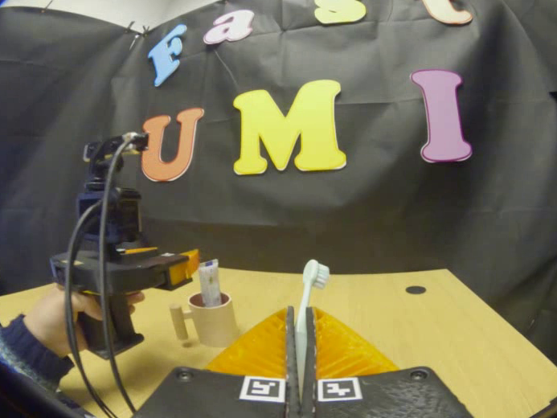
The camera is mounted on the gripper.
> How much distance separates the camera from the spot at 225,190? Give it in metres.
0.839 metres
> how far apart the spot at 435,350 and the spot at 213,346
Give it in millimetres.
371 millimetres
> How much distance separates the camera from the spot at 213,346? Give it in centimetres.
37.7 centimetres
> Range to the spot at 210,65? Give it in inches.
33.7 inches
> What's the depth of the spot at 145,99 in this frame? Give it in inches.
39.2 inches
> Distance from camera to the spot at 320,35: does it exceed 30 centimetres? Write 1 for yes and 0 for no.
1
